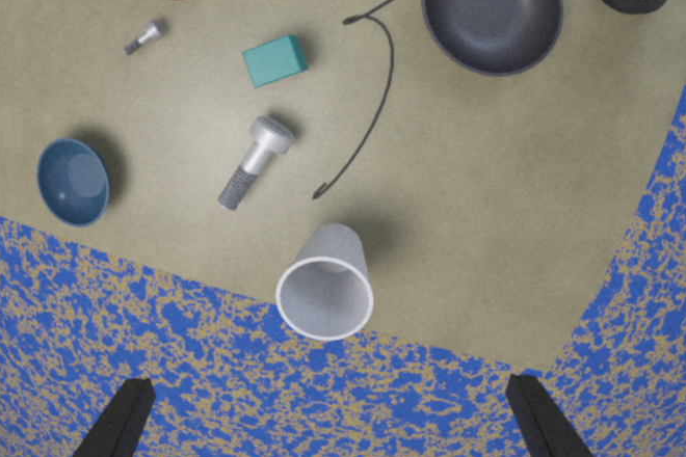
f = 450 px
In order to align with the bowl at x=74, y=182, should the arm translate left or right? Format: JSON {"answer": "left"}
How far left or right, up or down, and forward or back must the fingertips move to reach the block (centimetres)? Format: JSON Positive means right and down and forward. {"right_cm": -4.1, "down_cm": -6.1, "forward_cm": 28.0}
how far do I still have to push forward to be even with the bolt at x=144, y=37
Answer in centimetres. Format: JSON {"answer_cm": 31.7}
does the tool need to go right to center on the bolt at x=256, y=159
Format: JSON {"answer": false}
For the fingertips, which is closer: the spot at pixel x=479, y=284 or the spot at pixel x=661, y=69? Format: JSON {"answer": "spot at pixel x=479, y=284"}
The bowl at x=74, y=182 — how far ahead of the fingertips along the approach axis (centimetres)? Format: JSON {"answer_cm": 33.4}
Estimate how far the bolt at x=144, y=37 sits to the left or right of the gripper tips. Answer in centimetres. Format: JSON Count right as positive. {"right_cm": -16.2}
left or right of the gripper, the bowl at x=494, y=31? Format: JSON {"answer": "right"}
